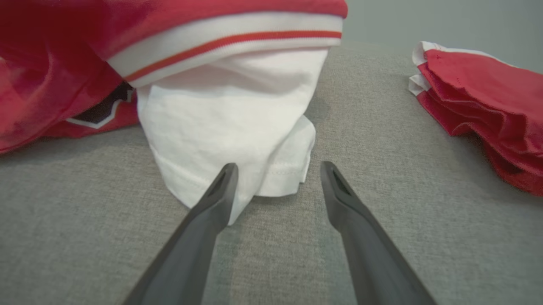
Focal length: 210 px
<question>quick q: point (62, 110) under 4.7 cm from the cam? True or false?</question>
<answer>False</answer>
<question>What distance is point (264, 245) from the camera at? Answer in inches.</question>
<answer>4.1 in</answer>
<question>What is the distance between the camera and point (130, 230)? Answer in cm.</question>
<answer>10.6 cm</answer>
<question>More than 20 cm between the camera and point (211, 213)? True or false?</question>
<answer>False</answer>
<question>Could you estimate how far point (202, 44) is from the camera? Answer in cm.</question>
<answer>9.2 cm</answer>
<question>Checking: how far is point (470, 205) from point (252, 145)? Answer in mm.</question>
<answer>140 mm</answer>
